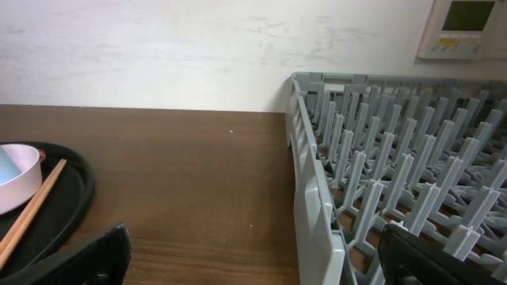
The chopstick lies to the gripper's left.
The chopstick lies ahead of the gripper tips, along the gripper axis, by 14 cm.
